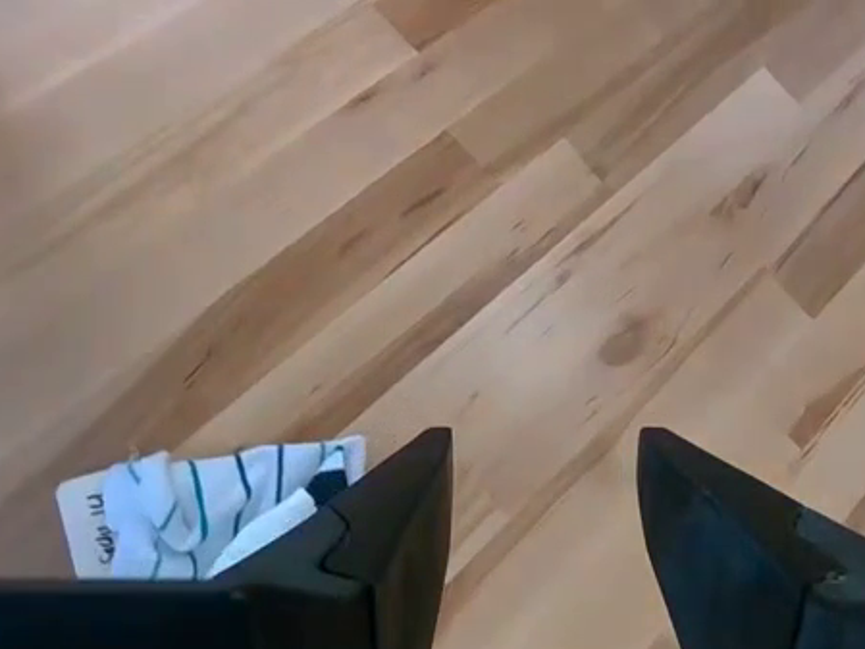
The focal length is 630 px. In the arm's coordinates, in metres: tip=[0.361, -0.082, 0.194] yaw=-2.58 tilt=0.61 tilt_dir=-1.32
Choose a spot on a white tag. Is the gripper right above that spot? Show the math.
White tag: at (78, 495)
Going straight down, the gripper lands at: (431, 483)
Error right in the picture: about -0.154 m
Error up in the picture: about -0.006 m
Picture right, in the arm's axes = (cos(yaw), sin(yaw)) = (cos(-2.58), sin(-2.58)) = (-0.846, -0.533)
Picture up, in the arm's axes = (-sin(yaw), cos(yaw)) = (0.533, -0.846)
Move = error right * picture right + error up * picture up = -0.154 * (-0.846, -0.533) + (-0.006) * (0.533, -0.846) = (0.127, 0.087) m
Goal = tip + move = (0.361, -0.082) + (0.127, 0.087) = (0.488, 0.005) m
Length of the move = sqrt(0.127^2 + 0.087^2) = 0.154 m
Lined up (within 0.02 m)? 0.154 >= 0.02, so no
